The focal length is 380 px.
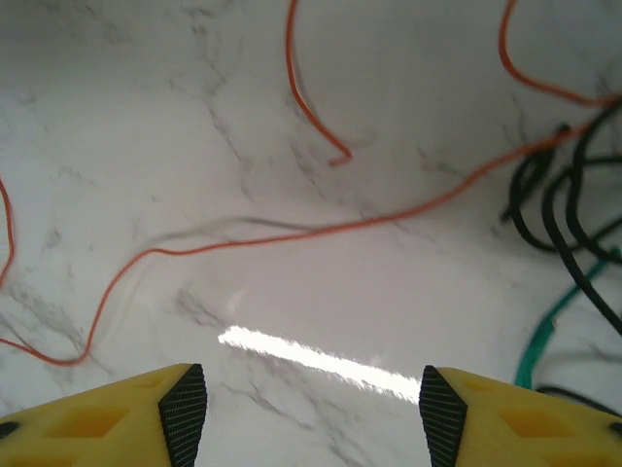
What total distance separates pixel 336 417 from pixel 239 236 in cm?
8.7

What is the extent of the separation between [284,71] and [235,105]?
0.024 metres

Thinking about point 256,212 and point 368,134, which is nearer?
point 368,134

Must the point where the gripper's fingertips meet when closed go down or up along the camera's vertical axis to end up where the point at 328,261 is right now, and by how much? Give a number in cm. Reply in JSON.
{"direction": "up", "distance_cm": 2.6}

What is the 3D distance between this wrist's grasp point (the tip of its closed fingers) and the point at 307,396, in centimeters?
7.9

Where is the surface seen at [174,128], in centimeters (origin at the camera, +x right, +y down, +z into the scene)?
(-5.9, -4.7, 16.6)

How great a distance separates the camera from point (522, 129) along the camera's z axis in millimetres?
123

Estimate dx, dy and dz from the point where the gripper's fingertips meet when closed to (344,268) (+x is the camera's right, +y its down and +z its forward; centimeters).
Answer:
(1.3, -2.3, 5.7)

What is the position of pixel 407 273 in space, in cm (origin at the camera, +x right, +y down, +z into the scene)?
(3.6, 1.4, 14.2)

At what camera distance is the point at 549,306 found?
0.128m

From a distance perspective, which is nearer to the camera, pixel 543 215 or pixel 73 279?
pixel 543 215

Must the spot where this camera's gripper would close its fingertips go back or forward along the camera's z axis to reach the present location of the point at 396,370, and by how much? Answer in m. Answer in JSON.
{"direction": "forward", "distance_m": 0.057}

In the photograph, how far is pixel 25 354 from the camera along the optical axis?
0.224 meters

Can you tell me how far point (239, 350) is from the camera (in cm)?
17.3

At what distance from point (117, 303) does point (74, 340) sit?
0.137 ft

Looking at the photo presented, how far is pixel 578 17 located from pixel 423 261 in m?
0.088

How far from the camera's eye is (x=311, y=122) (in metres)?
0.145

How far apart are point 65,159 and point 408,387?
0.192m

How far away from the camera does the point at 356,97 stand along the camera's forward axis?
0.455ft

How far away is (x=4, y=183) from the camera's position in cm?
20.8

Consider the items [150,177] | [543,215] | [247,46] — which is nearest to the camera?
[543,215]

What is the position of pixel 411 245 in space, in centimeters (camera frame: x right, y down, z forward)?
(3.7, 0.3, 14.0)

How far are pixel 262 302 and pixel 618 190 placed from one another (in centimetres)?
13.2

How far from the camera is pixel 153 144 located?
17.1 cm

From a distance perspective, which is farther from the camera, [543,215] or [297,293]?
[297,293]

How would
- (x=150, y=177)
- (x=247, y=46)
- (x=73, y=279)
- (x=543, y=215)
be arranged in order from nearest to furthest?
1. (x=543, y=215)
2. (x=247, y=46)
3. (x=150, y=177)
4. (x=73, y=279)

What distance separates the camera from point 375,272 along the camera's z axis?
0.146 metres
